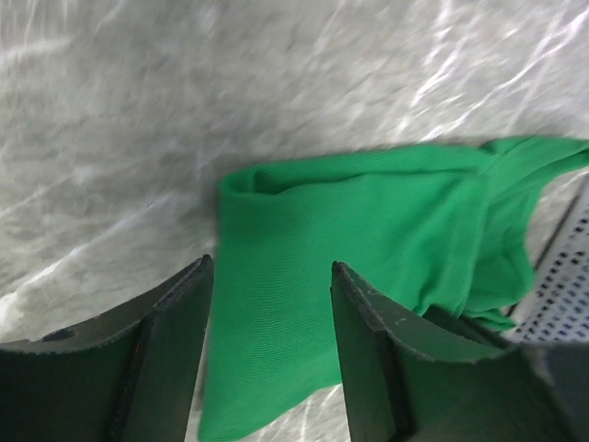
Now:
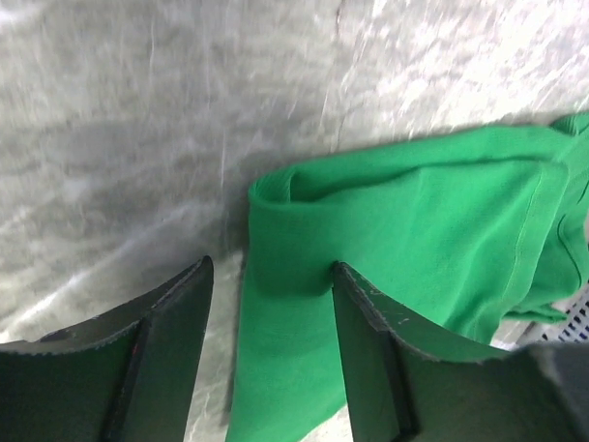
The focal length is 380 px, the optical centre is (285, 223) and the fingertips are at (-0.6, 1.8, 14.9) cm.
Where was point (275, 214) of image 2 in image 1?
[242, 202]
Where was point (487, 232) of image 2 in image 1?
[424, 231]
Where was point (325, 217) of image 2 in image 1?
[284, 207]
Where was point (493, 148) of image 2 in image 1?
[427, 162]
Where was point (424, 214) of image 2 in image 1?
[368, 211]
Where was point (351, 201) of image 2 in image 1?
[305, 196]
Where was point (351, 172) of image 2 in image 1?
[305, 174]
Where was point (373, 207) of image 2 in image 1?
[325, 202]
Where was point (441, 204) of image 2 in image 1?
[382, 205]
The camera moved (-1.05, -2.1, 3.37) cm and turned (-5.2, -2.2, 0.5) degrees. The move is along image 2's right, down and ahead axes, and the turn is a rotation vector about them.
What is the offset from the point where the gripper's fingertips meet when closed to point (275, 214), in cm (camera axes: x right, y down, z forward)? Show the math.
Match in image 1: (242, 202)
Lens distortion: small
Corrected for the turn = (242, 202) rotated by (5.2, 2.2, -0.5) degrees = (256, 168)
Disparity in y = 168 − 214 = -46 px
Pixels from centre = 168 − 223 = -55 px
Depth = (focal length × move down − pixels from centre × move ahead) ÷ disparity = (380 × (-2.1) − (-55) × 3.37) ÷ (-46) = (-798 − (-185.35)) ÷ (-46) = -612.65 ÷ (-46) = 13.3 cm
Right of the camera = (x − centre x) × depth ÷ focal length = (275 − 285) × 13.3 ÷ 380 = -0.3 cm
Down from the camera = (y − centre y) × depth ÷ focal length = (214 − 223) × 13.3 ÷ 380 = -0.3 cm
From the fingertips = (right, down, depth) − fingertips = (-0.3, -0.3, 13.3) − (-0.6, 1.8, 14.9) = (0.3, -2.1, -1.6) cm
Between the fingers? no
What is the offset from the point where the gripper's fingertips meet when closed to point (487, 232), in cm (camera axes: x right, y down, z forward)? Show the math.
Match in image 1: (424, 231)
Lens distortion: small
Corrected for the turn = (424, 231) rotated by (5.2, 2.2, -0.5) degrees = (441, 195)
Disparity in x = 441 − 487 = -46 px
Pixels from centre = 441 − 285 = 156 px
Depth = (focal length × move right − pixels from centre × move ahead) ÷ disparity = (380 × (-1.05) − 156 × 3.37) ÷ (-46) = (-399 − 525.72) ÷ (-46) = -924.72 ÷ (-46) = 20.1 cm
Right of the camera = (x − centre x) × depth ÷ focal length = (487 − 285) × 20.1 ÷ 380 = 10.7 cm
Down from the camera = (y − centre y) × depth ÷ focal length = (232 − 223) × 20.1 ÷ 380 = 0.5 cm
From the fingertips = (right, down, depth) − fingertips = (10.7, 0.5, 20.1) − (-0.6, 1.8, 14.9) = (11.3, -1.3, 5.2) cm
Between the fingers? no
